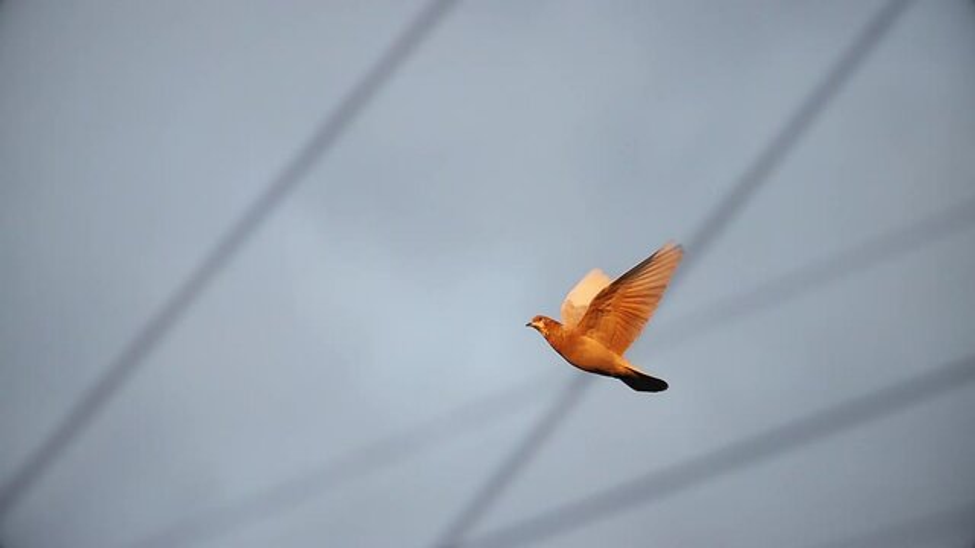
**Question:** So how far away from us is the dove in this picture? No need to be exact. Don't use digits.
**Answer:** One hundred forty-six centimetres

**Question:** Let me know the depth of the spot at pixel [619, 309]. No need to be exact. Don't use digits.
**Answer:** One hundred forty-four centimetres

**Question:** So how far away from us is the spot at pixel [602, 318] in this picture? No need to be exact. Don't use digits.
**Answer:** One hundred forty-six centimetres

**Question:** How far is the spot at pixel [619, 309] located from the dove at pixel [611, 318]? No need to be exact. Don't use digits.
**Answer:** Two centimetres

